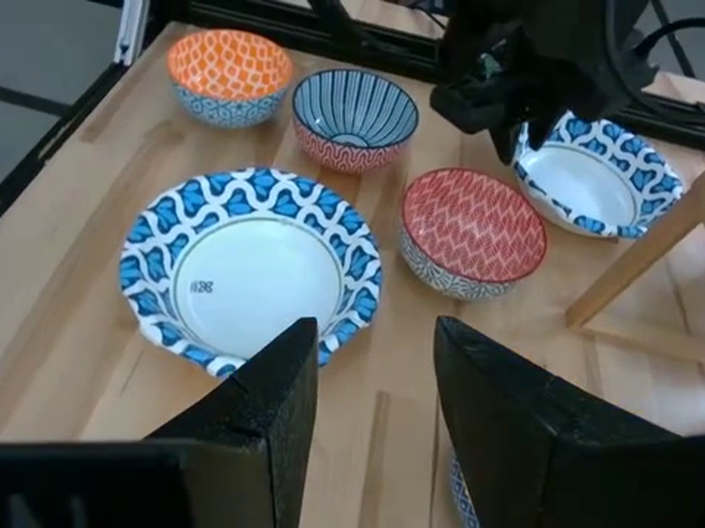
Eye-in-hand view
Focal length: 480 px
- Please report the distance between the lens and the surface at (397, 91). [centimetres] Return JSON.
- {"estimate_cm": 46.9}
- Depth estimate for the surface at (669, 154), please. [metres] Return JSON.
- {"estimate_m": 0.589}
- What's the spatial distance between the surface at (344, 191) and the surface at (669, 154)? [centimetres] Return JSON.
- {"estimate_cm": 42.4}
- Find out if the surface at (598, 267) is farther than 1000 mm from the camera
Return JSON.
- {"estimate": false}
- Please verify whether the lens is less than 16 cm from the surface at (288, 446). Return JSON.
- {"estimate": true}
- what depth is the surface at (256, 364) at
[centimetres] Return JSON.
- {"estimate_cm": 7.8}
